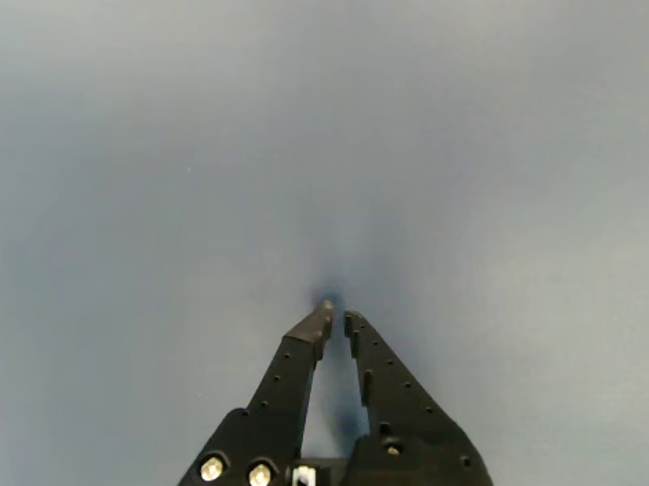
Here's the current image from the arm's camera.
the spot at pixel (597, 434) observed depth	6 inches
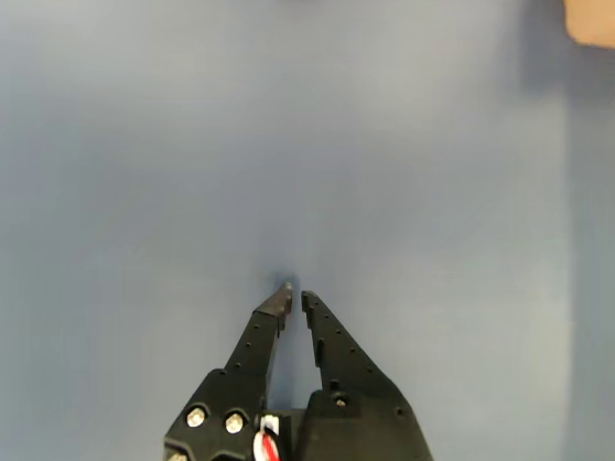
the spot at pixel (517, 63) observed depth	7 inches
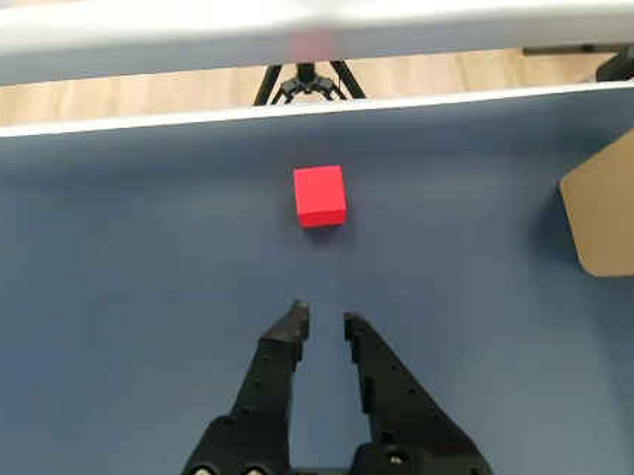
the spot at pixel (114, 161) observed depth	11 inches
